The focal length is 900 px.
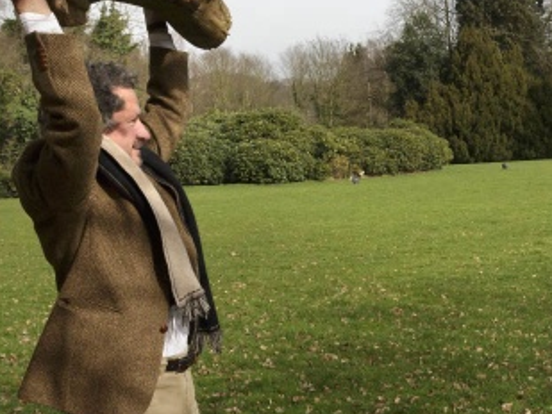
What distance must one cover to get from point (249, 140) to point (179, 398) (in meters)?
32.7

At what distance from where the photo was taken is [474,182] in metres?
31.1

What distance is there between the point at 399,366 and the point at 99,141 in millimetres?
5989

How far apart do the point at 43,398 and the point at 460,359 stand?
5.90m

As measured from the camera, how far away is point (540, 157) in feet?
160

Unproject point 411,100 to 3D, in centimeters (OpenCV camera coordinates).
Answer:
(749, -582, 4923)

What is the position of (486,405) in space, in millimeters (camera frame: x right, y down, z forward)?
(1651, 1566, 6814)

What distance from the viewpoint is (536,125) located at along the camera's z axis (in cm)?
4873

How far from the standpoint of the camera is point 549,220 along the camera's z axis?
60.2ft

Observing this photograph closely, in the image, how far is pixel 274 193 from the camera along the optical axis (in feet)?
97.9

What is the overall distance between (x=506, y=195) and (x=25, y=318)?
655 inches

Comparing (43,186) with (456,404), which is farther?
(456,404)

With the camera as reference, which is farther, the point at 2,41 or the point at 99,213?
the point at 2,41

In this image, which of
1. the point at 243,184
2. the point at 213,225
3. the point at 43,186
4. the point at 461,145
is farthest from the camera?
the point at 461,145

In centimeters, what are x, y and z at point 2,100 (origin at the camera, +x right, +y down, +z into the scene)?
(-197, -76, 713)

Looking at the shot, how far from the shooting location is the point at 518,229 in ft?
56.7

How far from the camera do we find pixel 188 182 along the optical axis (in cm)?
3526

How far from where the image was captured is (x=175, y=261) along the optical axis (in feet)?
10.1

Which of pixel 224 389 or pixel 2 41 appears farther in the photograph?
pixel 2 41

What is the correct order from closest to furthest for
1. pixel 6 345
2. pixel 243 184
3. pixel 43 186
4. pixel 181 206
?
pixel 43 186, pixel 181 206, pixel 6 345, pixel 243 184

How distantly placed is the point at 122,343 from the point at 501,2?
5163 cm

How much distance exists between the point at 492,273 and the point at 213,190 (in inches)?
825

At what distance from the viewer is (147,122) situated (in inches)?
144
